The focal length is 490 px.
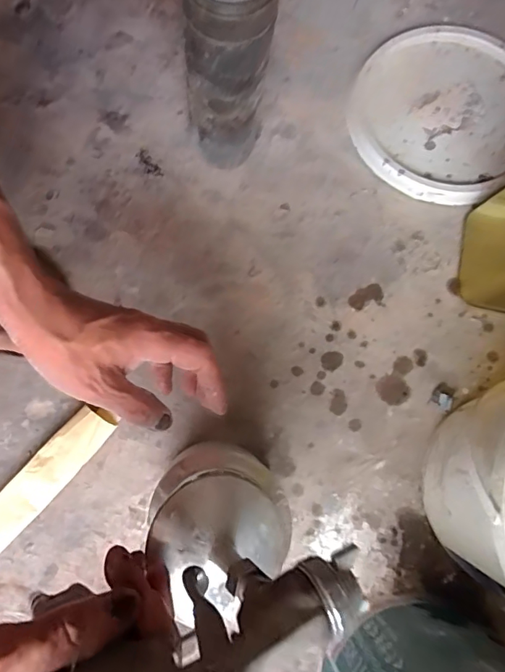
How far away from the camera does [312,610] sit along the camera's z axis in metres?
0.214

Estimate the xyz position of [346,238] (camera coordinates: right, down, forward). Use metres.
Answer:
(0.087, -0.103, 0.521)

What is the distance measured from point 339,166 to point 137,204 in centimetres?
21.7

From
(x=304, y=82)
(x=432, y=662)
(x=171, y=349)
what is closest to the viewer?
(x=171, y=349)

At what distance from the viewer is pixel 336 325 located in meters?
0.504

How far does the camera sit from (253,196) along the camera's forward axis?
1.686 feet

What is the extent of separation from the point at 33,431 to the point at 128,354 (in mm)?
230

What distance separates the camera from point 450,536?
0.442 meters

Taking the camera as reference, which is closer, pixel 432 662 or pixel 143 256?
pixel 432 662

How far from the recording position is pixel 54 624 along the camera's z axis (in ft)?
0.692

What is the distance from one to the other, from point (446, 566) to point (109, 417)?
0.335 meters

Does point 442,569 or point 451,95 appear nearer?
point 442,569

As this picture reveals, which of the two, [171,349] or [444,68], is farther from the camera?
[444,68]

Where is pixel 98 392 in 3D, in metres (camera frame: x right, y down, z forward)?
(-0.097, 0.033, 0.289)

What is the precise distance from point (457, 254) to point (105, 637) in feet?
1.511

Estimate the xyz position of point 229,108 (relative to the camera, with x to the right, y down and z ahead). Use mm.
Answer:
(-25, -195, 408)

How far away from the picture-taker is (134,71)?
529 millimetres

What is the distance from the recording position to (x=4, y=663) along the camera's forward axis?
0.195 m

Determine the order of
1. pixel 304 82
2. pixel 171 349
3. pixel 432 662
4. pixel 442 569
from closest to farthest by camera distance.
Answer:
pixel 171 349, pixel 432 662, pixel 442 569, pixel 304 82

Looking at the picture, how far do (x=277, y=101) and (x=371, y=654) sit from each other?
51.1cm

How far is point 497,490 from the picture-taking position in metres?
0.340

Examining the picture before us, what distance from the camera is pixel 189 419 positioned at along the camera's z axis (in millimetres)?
479

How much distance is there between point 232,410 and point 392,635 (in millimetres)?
213
